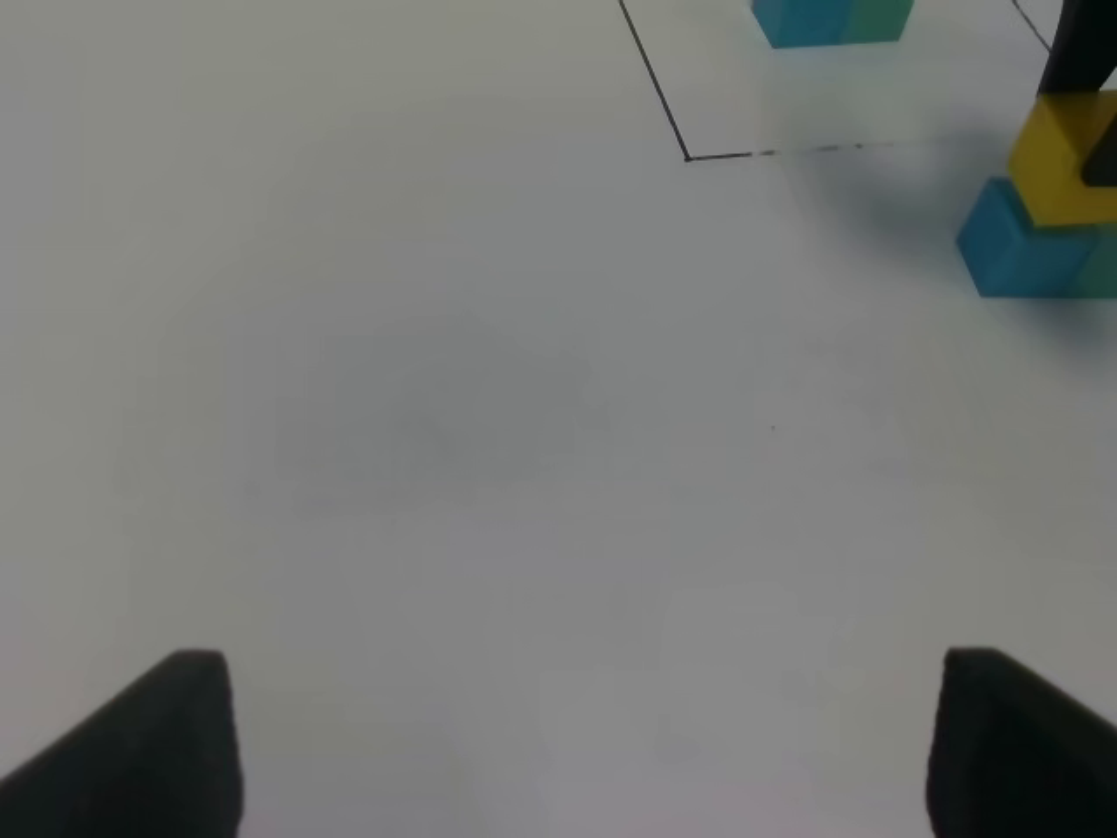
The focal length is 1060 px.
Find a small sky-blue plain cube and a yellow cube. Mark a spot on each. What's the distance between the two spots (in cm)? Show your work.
Small sky-blue plain cube: at (1014, 257), depth ≈ 48.6 cm
Yellow cube: at (1065, 126), depth ≈ 44.3 cm
Offset in the image plane ≈ 4.7 cm
Depth offset = 48.6 − 44.3 = 4.3 cm
Total distance = √(offset in the image plane² + depth offset²) = √(4.7² + 4.3²) = 6.4 cm
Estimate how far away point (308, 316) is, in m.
0.455
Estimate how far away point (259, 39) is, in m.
0.572
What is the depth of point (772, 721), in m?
0.363
